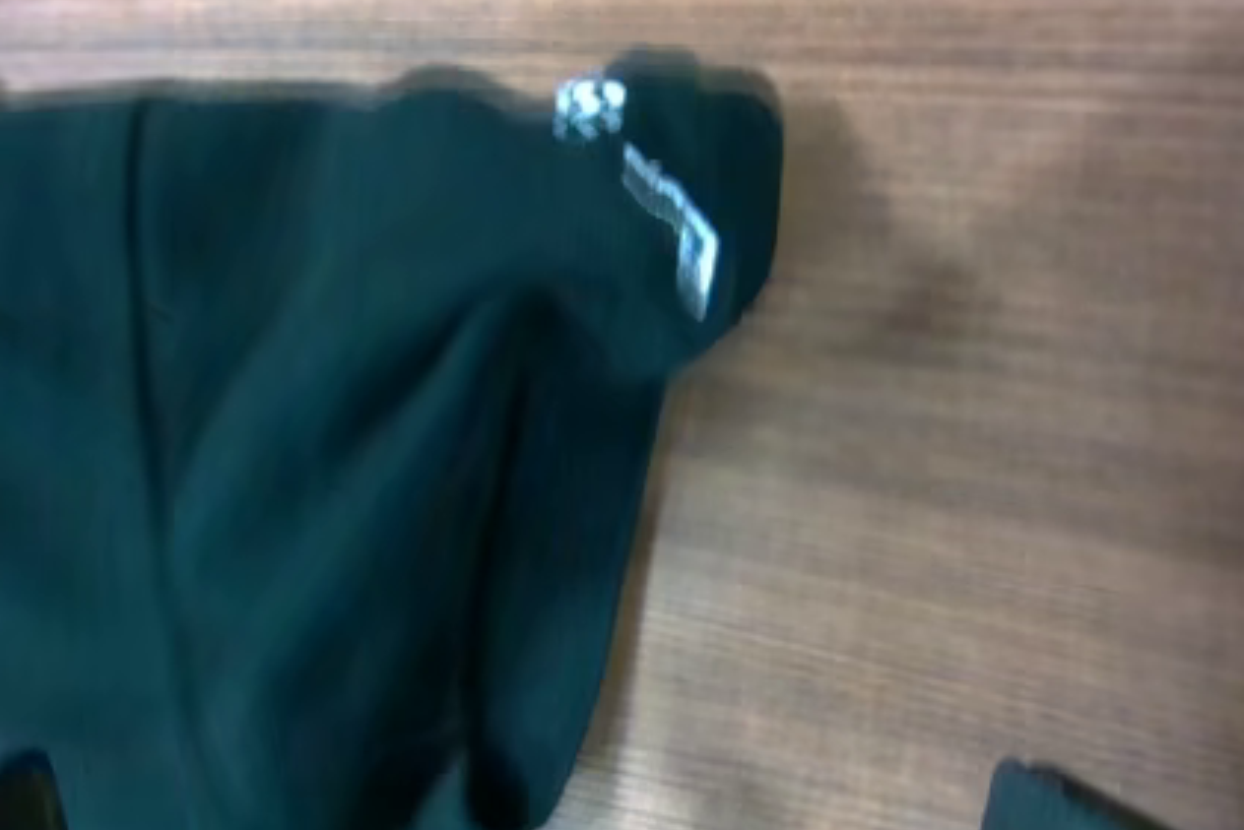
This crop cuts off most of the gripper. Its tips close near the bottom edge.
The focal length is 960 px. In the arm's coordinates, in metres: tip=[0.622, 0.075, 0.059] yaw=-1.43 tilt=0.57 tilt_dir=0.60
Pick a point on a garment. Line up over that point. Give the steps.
Garment: at (134, 394)
Going straight down, the gripper lands at: (644, 704)
Offset right in the picture ≈ -0.097 m
Offset up in the picture ≈ 0.053 m
Picture right, in the arm's axes = (cos(yaw), sin(yaw)) = (cos(-1.43), sin(-1.43)) = (0.140, -0.990)
Picture up, in the arm's axes = (-sin(yaw), cos(yaw)) = (0.990, 0.140)
Move = offset right × picture right + offset up × picture up = -0.097 × (0.140, -0.990) + 0.053 × (0.990, 0.140) = (0.039, 0.103) m
Target = tip + move = (0.622, 0.075) + (0.039, 0.103) = (0.661, 0.178) m
Length of the move = √(0.039² + 0.103²) = 0.110 m
Lined up to begin with (within 0.02 m)? 0.110 ≥ 0.02, so no
